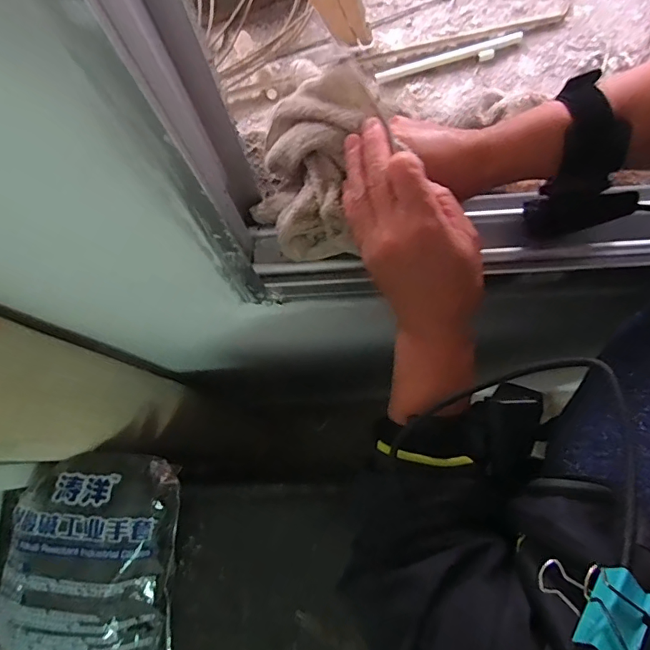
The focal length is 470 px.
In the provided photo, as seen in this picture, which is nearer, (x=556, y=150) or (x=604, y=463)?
(x=604, y=463)

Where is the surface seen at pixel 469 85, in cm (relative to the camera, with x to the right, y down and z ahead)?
(46.2, -76.2, 151.6)

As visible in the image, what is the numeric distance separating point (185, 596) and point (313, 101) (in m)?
0.45

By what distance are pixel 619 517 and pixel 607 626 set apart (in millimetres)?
71

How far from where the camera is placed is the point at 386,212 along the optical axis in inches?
11.17

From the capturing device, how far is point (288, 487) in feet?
1.55

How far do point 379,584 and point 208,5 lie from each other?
5.866 ft

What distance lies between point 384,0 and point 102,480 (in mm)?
1760

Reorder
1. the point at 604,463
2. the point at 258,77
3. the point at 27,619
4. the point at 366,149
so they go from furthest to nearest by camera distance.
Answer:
the point at 258,77 > the point at 27,619 > the point at 366,149 > the point at 604,463

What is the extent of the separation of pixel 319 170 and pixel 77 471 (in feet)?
1.12

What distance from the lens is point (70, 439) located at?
40.8 centimetres

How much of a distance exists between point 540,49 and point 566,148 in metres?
1.56

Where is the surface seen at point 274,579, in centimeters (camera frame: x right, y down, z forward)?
(-4.9, 24.8, 45.5)

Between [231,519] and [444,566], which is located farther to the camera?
[231,519]

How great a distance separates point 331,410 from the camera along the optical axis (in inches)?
51.23

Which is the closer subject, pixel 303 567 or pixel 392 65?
pixel 303 567

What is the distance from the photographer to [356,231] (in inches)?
12.28

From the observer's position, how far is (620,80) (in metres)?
0.29

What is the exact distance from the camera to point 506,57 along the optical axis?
1.54 m

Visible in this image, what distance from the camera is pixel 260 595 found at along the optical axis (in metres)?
0.45

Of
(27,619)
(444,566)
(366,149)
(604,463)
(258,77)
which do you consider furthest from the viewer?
(258,77)

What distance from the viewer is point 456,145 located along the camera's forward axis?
0.32 meters

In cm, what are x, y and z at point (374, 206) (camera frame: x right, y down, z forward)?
(3.1, -7.3, 29.0)
